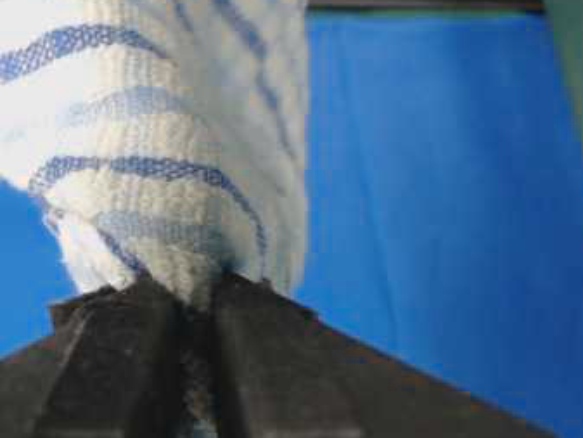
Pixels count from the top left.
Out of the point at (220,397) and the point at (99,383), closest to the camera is the point at (99,383).
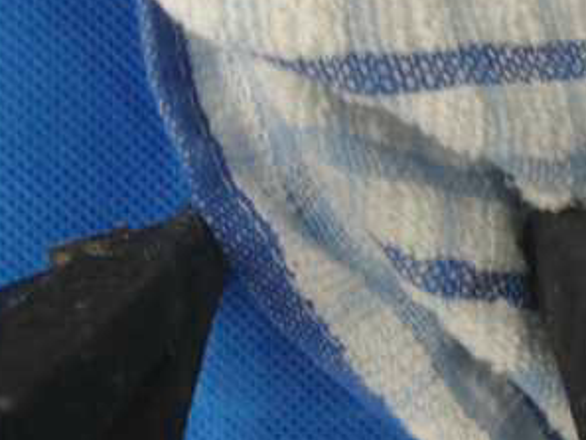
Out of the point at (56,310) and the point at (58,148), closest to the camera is the point at (56,310).
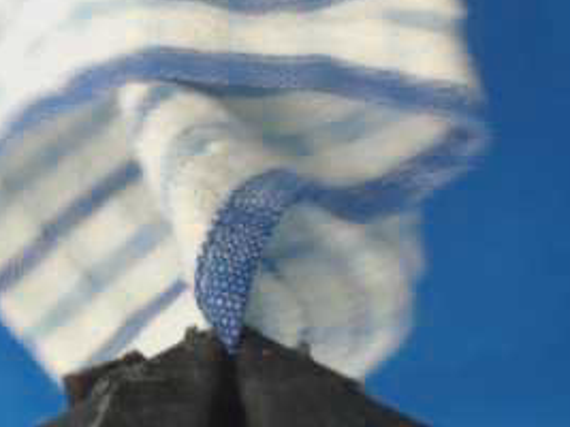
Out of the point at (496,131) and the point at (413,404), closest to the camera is the point at (413,404).
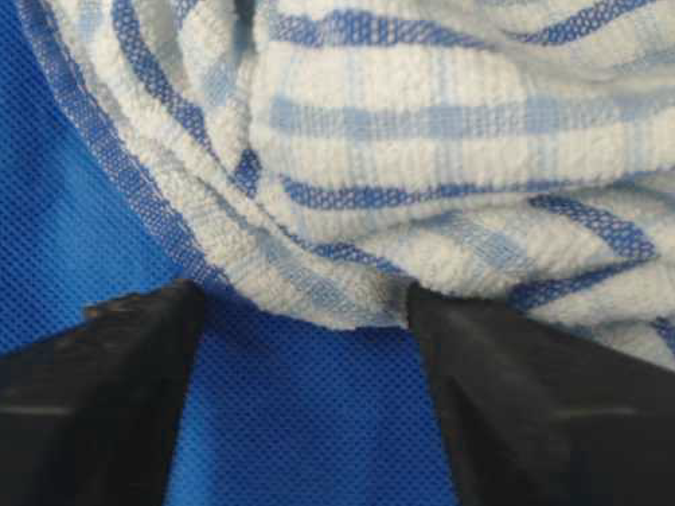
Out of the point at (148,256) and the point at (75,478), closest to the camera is the point at (75,478).
